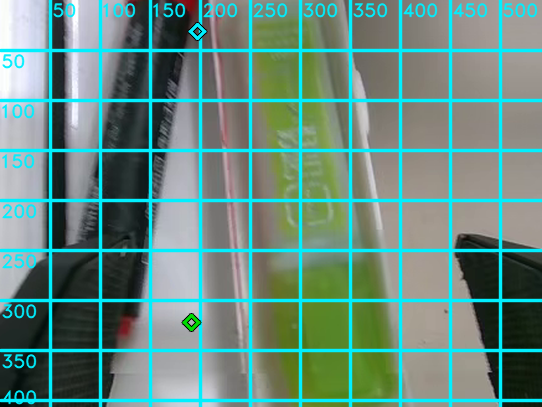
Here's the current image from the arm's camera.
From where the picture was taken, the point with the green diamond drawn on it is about 13 centimeters away.
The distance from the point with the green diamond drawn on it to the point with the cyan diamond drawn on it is 9 centimeters.
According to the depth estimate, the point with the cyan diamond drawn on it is 15 centimeters from the camera.
